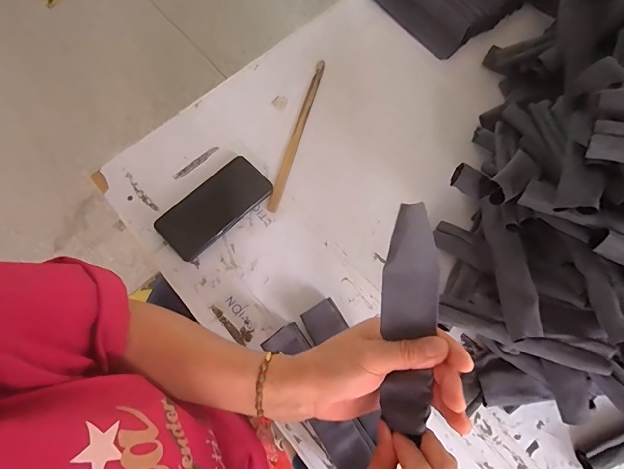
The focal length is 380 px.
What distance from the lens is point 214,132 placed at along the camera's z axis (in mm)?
594

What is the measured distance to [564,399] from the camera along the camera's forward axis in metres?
0.44

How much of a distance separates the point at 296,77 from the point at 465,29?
0.27 metres

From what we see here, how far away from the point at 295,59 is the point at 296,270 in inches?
13.88

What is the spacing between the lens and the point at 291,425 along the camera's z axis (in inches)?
18.49

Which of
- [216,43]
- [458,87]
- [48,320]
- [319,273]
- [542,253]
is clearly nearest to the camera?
[48,320]

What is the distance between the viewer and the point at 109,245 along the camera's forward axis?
1.34 meters

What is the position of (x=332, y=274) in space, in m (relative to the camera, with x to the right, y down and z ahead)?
(0.026, 0.055, 0.533)

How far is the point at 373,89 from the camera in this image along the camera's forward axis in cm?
63.0

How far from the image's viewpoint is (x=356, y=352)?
0.30 meters

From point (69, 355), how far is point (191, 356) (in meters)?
0.10

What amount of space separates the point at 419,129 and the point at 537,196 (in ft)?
0.77

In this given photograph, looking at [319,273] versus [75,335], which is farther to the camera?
[319,273]

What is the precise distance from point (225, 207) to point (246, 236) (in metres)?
0.05

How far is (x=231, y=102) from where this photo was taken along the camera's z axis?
61.6 cm

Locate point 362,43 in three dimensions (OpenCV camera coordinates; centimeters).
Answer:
(8.1, -31.4, 65.4)

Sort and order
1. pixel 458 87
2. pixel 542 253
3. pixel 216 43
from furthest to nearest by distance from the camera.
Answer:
pixel 216 43, pixel 458 87, pixel 542 253

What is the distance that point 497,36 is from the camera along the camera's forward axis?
67.0cm

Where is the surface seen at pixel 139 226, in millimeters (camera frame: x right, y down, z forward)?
(-253, -12, 546)

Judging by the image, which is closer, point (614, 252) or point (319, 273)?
point (614, 252)

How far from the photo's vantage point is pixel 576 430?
0.47m

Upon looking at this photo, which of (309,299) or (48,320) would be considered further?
(309,299)

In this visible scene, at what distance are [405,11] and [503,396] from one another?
611 millimetres
